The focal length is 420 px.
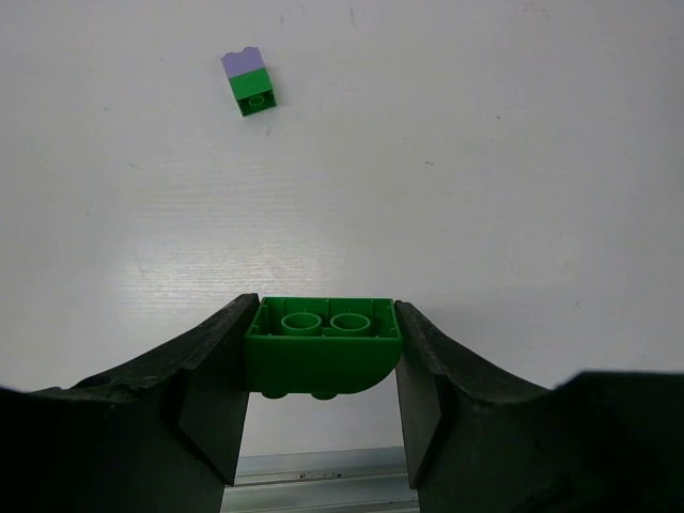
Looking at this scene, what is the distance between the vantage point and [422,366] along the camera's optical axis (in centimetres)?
9.8

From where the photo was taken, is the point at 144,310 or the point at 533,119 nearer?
the point at 144,310

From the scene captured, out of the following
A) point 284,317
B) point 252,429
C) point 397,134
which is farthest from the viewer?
point 397,134

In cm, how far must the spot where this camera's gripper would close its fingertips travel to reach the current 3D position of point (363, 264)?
21.0

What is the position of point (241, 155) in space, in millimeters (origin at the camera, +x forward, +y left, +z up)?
(361, 87, 90)

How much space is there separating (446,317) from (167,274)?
23.7 centimetres

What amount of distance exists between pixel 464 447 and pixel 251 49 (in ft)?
1.150

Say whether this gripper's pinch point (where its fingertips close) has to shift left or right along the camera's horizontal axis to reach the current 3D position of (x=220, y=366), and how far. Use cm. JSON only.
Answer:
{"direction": "left", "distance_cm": 2.5}

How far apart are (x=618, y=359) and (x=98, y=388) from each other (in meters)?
0.412

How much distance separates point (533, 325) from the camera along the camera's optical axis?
36.1 cm

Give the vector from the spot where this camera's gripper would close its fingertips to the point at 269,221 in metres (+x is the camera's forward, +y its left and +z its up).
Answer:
(0.207, 0.055, 0.049)

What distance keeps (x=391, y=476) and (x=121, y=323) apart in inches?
10.07

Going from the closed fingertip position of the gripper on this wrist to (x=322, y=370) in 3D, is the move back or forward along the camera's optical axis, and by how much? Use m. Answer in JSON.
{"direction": "back", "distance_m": 0.022}

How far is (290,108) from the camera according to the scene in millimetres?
367

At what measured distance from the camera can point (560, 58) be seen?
1.267ft

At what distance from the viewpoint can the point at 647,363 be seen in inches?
14.32

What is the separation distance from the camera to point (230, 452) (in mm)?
118

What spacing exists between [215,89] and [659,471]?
1.300ft

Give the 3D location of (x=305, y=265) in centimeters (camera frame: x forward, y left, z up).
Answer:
(35.5, 3.1, -0.4)

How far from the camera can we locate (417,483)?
0.106m

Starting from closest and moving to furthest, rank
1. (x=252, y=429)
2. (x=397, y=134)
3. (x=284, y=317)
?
1. (x=284, y=317)
2. (x=252, y=429)
3. (x=397, y=134)

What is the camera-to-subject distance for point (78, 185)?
35.1 cm

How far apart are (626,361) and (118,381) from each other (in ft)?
1.358

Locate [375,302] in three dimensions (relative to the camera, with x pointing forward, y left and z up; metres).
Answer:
(0.148, -0.012, -0.015)

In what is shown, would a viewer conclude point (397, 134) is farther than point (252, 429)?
Yes

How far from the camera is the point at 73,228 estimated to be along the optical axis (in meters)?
0.347
